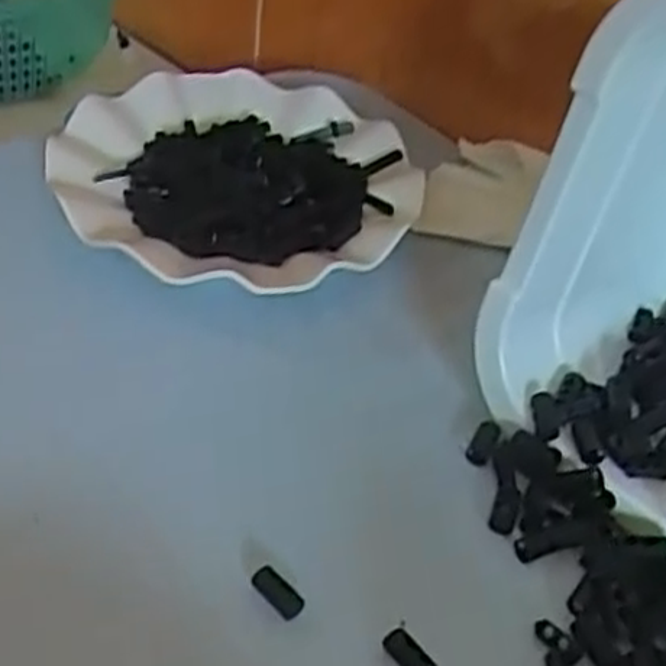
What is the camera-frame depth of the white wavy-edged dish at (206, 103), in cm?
50.0
